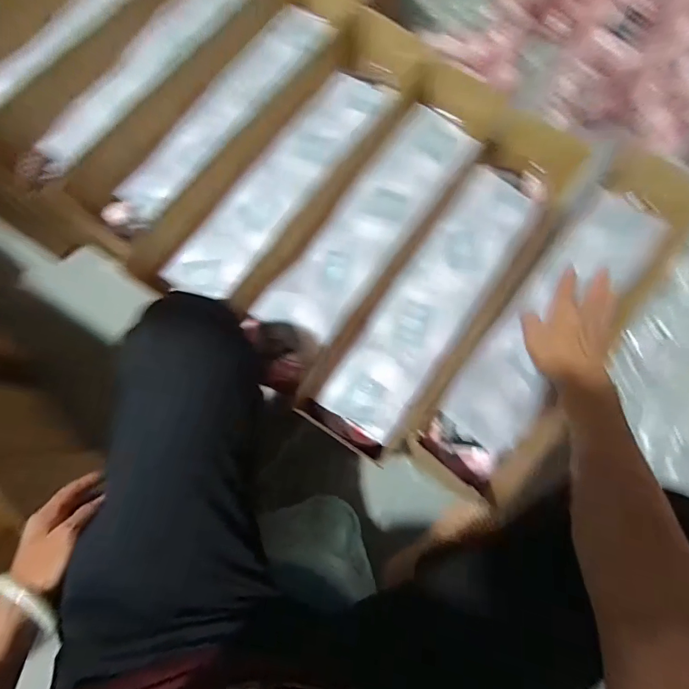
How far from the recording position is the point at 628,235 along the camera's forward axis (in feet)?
2.242

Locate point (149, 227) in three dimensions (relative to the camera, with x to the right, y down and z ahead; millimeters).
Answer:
(-262, -158, 566)

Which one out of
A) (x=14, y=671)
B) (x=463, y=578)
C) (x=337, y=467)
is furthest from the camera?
(x=337, y=467)

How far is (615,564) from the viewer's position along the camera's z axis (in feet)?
1.061

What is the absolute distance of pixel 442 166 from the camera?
610 mm

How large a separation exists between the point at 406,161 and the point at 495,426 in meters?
0.397

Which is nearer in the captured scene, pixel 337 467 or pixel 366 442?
pixel 366 442

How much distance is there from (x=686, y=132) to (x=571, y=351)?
27.08 inches

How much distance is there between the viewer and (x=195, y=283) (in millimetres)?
606

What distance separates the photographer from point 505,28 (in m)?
0.878

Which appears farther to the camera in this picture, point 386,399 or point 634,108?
point 634,108

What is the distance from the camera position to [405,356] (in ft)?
1.873

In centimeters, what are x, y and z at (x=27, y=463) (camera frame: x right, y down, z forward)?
(-42.8, 16.1, 56.9)

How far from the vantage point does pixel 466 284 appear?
587 mm

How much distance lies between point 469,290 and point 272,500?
47.2 cm

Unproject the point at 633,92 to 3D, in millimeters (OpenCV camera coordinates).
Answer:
(579, -506, 844)

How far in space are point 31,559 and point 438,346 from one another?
1.631 ft

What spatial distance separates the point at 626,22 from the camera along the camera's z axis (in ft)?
2.494

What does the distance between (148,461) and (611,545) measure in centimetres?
40.4

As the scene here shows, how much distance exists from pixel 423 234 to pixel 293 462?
1.429ft

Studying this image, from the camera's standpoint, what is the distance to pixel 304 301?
588 mm

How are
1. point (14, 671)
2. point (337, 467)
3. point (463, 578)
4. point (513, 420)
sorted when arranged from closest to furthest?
1. point (14, 671)
2. point (463, 578)
3. point (513, 420)
4. point (337, 467)

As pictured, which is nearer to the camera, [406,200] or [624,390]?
[406,200]
